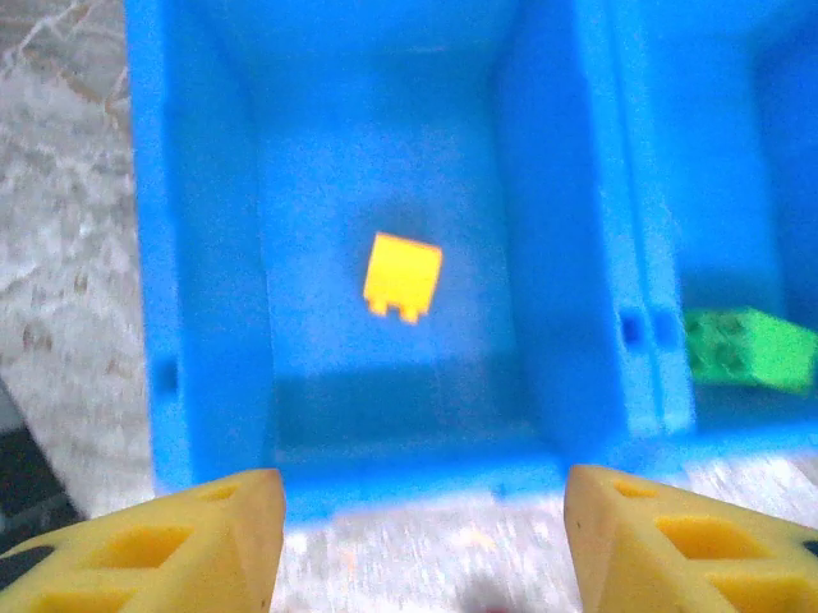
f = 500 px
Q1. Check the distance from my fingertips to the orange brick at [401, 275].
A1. 15.0 centimetres

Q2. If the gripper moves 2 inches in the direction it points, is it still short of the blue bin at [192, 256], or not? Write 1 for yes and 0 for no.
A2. 1

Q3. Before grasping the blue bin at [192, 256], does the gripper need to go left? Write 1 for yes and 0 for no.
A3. 1

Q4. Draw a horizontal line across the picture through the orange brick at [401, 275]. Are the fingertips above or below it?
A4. below

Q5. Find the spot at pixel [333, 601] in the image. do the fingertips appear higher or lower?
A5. higher

